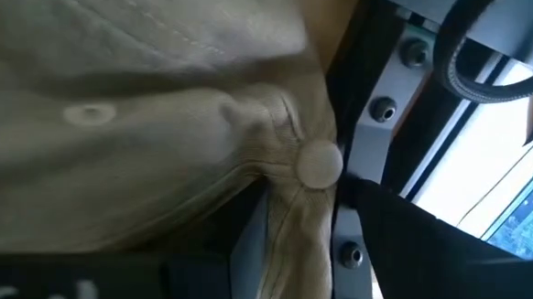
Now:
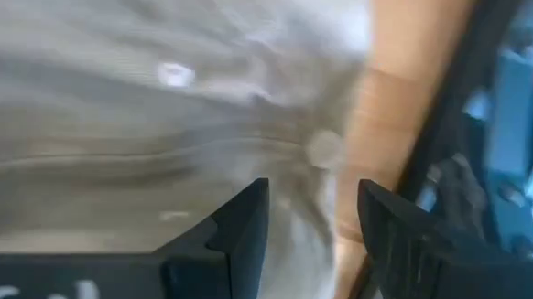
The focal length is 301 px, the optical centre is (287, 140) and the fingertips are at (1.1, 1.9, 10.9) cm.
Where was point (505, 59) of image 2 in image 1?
[362, 126]
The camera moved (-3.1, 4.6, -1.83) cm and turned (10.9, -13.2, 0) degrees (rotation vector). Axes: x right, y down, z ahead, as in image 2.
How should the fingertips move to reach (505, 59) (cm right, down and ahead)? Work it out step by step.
Same point in image 1: (362, 126)
Lens distortion: small
Without the rotation = (362, 126) rotated by (-10.9, 13.2, 0) degrees = (443, 185)
Disparity in y = 185 - 59 = 126 px
Pixels from centre = 185 - 140 = 45 px
Depth = (focal length · move down - pixels from centre · move ahead) / disparity = (301 · 4.6 - 45 · (-1.83)) / 126 = (1384.6 - (-82.35)) / 126 = 1466.95 / 126 = 11.6 cm
Right of the camera = (x - centre x) · depth / focal length = (505 - 287) · 11.6 / 301 = 8.4 cm
Down from the camera = (y - centre y) · depth / focal length = (59 - 140) · 11.6 / 301 = -3.1 cm
Offset = (right, down, depth) - fingertips = (8.4, -3.1, 11.6) - (1.1, 1.9, 10.9) = (7.3, -5.0, 0.7) cm
Between the fingers? no
